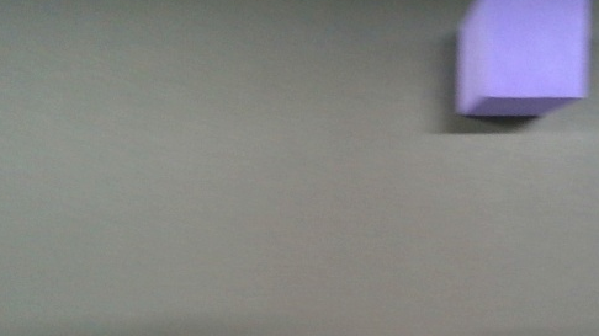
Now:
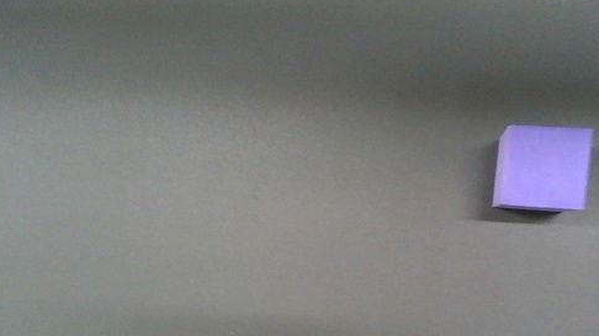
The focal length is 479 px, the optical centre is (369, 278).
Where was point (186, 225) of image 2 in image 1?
[46, 174]
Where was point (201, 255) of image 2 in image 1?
[74, 214]
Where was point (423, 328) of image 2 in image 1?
[388, 278]
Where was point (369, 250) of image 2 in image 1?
[308, 185]
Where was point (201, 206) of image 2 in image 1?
[65, 144]
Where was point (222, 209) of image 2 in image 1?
[97, 147]
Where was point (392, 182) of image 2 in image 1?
[330, 92]
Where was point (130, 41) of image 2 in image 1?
out of view
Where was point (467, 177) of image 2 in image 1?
[426, 80]
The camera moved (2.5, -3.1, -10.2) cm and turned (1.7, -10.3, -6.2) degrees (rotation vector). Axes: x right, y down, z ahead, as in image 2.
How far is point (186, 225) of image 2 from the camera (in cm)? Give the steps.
In image 1: (46, 174)
Lens distortion: small
With the camera's turn undone = (46, 174) rotated by (-1.7, 10.3, 6.2) degrees = (171, 171)
Parallax in y = 171 - 225 = -54 px
Pixels from centre = 171 - 278 = -107 px
Depth = (focal length · move down - pixels from centre · move ahead) / parallax = (479 · (-3.1) - (-107) · (-10.2)) / (-54) = (-1484.9 - 1091.4) / (-54) = -2576.3 / (-54) = 47.7 cm
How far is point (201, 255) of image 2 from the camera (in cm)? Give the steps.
In image 1: (74, 214)
Lens distortion: small
With the camera's turn undone = (74, 214) rotated by (-1.7, 10.3, 6.2) degrees = (190, 209)
Parallax in y = 209 - 255 = -46 px
Pixels from centre = 209 - 278 = -69 px
Depth = (focal length · move down - pixels from centre · move ahead) / parallax = (479 · (-3.1) - (-69) · (-10.2)) / (-46) = (-1484.9 - 703.8) / (-46) = -2188.7 / (-46) = 47.6 cm
